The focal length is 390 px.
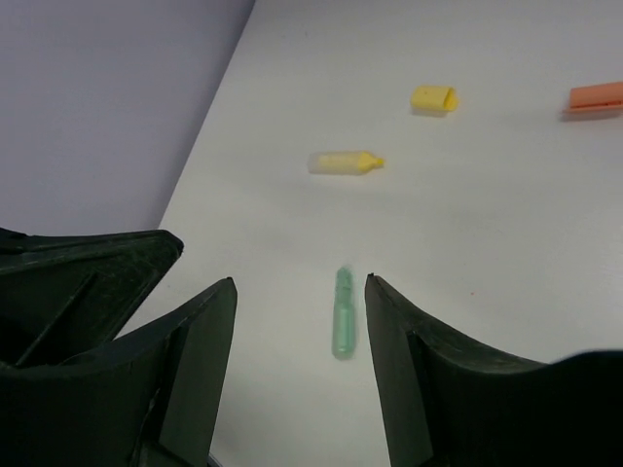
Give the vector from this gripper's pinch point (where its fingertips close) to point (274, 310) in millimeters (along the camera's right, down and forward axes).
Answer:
(-39, 64, 282)

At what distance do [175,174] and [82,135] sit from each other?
0.158 meters

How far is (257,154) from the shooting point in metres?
0.543

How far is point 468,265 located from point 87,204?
55.9cm

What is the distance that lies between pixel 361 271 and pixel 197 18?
0.547 metres

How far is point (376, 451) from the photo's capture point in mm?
314

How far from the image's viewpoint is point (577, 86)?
1.012ft

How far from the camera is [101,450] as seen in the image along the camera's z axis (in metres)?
0.062

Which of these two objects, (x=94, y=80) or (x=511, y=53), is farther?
(x=94, y=80)

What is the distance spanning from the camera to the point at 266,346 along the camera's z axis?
0.422 metres

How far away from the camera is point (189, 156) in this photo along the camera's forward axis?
0.695 m

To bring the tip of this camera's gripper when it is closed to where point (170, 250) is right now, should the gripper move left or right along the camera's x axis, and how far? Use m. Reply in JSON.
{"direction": "left", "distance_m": 0.057}

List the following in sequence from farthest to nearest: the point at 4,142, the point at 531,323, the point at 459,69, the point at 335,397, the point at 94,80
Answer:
the point at 94,80, the point at 4,142, the point at 459,69, the point at 335,397, the point at 531,323

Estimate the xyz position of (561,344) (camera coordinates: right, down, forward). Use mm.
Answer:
(170, 75, 261)

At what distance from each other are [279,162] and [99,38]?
334 mm

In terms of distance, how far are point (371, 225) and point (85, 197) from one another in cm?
46.0

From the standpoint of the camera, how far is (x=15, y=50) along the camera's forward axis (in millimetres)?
494

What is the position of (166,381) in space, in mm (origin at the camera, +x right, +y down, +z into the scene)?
(-31, 31, 82)

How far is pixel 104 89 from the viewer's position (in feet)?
1.889

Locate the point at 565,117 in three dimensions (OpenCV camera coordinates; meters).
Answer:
(0.203, -0.096, 0.307)

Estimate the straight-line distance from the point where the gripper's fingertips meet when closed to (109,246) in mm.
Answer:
84

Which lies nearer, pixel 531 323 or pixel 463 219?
pixel 531 323

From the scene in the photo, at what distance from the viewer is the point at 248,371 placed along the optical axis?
42.6cm

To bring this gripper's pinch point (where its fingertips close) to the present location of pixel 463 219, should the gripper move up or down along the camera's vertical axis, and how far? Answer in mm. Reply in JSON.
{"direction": "up", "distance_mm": 34}

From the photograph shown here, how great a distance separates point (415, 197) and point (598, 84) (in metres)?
0.166

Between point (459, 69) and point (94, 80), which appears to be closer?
point (459, 69)

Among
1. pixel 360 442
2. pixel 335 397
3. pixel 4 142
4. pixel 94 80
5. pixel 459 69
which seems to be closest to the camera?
pixel 360 442
